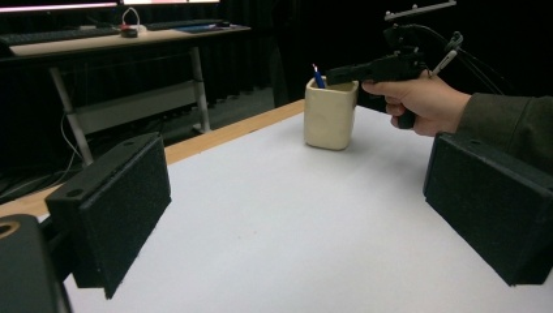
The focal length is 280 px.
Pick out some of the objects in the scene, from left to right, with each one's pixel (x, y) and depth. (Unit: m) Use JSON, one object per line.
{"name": "desk", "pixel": [52, 55], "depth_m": 0.863}
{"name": "black keyboard", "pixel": [104, 30], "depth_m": 1.284}
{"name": "black keyboard", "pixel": [170, 25], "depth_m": 1.501}
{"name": "desk", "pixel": [264, 219], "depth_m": 0.348}
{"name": "beige pen cup", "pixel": [329, 118], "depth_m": 0.463}

